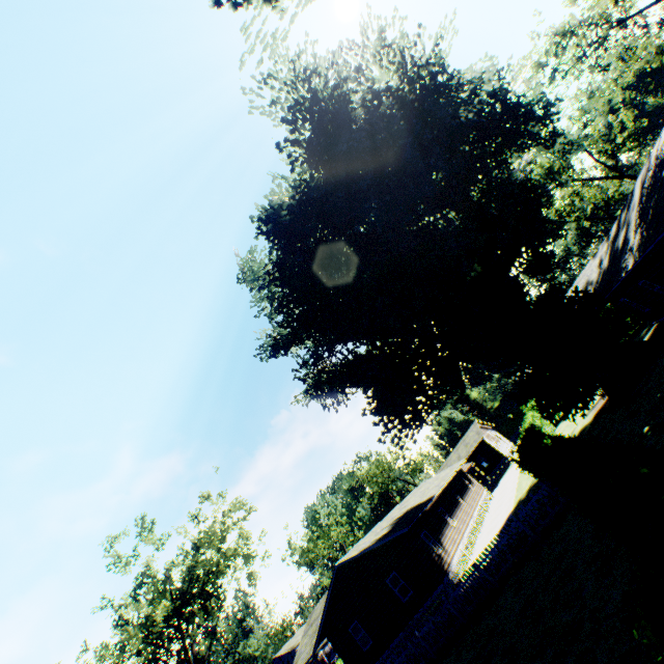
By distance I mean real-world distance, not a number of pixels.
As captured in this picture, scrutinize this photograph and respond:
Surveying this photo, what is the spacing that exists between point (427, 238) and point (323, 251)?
22.4ft

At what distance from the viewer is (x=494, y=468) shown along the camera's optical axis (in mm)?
45125

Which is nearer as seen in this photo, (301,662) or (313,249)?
(313,249)

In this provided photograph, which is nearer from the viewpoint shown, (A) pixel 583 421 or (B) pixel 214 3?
(B) pixel 214 3

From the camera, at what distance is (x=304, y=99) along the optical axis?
15.5 meters

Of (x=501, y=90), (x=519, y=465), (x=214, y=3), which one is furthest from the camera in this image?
(x=501, y=90)

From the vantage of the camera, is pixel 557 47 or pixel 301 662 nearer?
pixel 301 662

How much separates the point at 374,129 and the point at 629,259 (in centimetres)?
1348

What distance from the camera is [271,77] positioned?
64.3ft

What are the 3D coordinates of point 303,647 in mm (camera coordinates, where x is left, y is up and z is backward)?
(2315, -25633, -26938)

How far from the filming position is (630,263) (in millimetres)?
14336

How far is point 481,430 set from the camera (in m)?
50.4

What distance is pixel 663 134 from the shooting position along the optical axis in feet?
48.0

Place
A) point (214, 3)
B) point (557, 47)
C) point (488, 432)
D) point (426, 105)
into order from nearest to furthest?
point (214, 3)
point (426, 105)
point (557, 47)
point (488, 432)

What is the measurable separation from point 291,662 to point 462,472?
5807 centimetres

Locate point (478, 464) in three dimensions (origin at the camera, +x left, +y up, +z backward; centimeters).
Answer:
(-2041, -1839, -4616)

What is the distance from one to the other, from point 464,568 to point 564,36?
144ft

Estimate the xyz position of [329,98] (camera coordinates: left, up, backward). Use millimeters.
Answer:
(116, 10499, -14898)

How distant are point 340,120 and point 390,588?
28.5 meters

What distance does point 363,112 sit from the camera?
1555 centimetres

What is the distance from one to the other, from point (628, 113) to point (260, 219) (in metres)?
44.0

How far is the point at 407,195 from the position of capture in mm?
20484

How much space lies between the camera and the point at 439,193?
68.8 feet
